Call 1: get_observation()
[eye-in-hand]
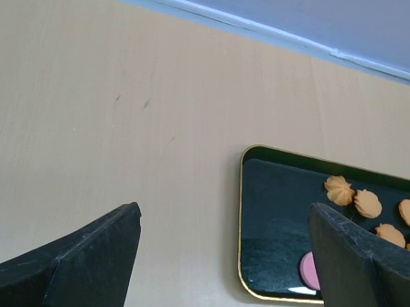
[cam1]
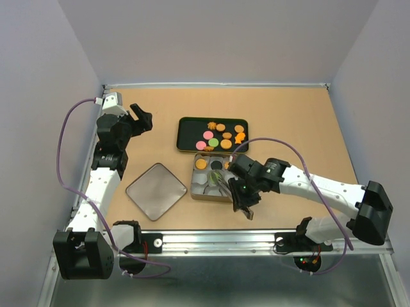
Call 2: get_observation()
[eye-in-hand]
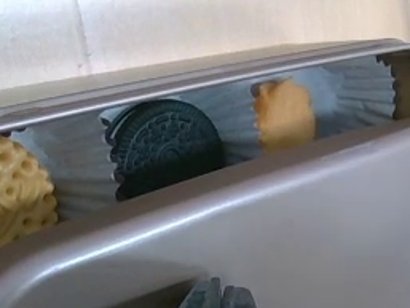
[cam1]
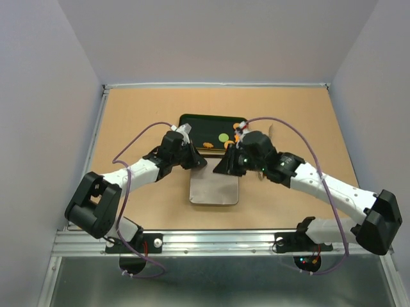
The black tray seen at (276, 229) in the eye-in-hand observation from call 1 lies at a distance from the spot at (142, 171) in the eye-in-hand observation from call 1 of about 17 centimetres.
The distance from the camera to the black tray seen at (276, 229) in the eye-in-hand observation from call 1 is 42 centimetres.
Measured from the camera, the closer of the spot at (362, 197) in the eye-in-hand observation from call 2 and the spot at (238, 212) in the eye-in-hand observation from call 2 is the spot at (238, 212) in the eye-in-hand observation from call 2.
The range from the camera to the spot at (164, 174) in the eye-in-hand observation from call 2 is 18 centimetres.
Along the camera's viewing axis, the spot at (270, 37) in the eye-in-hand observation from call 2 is 25 centimetres out.
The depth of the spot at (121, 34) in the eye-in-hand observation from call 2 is 21 centimetres.
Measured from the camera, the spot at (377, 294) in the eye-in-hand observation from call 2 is 19 centimetres away.
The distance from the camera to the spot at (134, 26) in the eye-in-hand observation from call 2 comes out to 21 centimetres.
